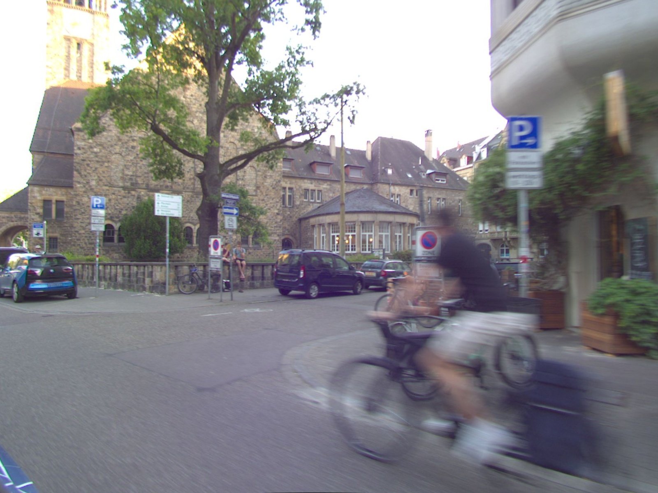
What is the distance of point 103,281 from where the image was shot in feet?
57.3

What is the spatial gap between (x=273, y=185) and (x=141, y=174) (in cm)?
1084

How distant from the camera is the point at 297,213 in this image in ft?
131

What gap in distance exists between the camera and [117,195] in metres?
30.8

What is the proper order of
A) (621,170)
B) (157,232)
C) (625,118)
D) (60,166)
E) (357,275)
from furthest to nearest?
(60,166) > (157,232) > (357,275) > (621,170) > (625,118)

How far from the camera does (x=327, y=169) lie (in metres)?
42.0

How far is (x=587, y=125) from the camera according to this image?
237 inches

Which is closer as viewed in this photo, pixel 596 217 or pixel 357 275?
pixel 596 217

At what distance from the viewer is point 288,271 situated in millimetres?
15180

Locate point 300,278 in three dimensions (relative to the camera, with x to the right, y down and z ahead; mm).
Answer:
(-1071, 1142, 14877)

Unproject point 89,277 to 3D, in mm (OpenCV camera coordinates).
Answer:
(-10883, 1349, 18292)

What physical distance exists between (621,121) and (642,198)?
162 centimetres

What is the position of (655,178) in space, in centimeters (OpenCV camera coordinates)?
(440, -90, 568)

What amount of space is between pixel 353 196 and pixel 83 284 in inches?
925

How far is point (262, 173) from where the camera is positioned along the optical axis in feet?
118

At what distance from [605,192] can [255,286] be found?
45.7ft

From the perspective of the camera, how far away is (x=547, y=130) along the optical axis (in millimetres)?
5134

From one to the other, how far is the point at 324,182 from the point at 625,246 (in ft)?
114

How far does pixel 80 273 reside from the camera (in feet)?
62.2

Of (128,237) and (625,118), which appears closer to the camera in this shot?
(625,118)

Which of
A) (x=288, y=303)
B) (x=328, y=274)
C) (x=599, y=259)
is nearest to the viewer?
(x=599, y=259)

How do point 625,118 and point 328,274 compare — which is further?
point 328,274

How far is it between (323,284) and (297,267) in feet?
4.19
